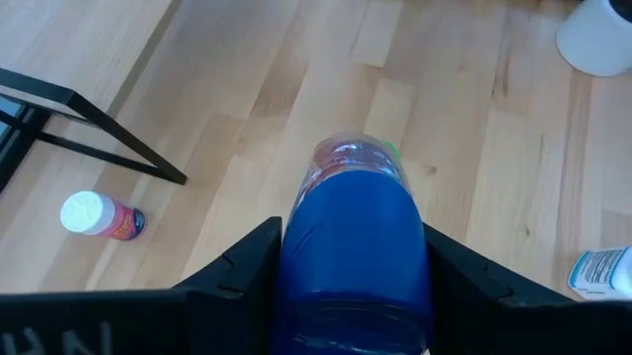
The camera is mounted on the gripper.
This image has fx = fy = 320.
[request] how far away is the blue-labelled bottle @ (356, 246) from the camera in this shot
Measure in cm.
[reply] 7.5cm
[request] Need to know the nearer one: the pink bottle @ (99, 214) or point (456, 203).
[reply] the pink bottle @ (99, 214)
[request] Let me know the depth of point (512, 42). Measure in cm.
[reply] 42.1cm
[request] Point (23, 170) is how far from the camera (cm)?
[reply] 37.3cm
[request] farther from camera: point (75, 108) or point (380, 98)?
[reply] point (380, 98)
